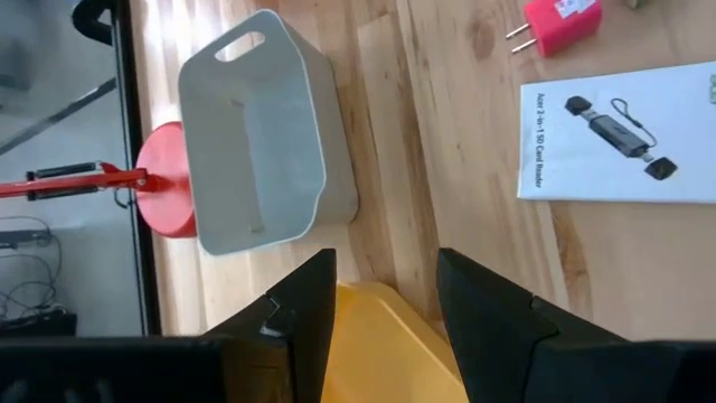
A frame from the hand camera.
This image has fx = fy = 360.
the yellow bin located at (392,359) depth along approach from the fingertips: 6.3 inches.
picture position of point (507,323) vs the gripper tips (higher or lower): Lower.
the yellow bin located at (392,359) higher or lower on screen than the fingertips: Lower.
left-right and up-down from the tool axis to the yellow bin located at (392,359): 0.7 inches right, then 7.3 inches down.
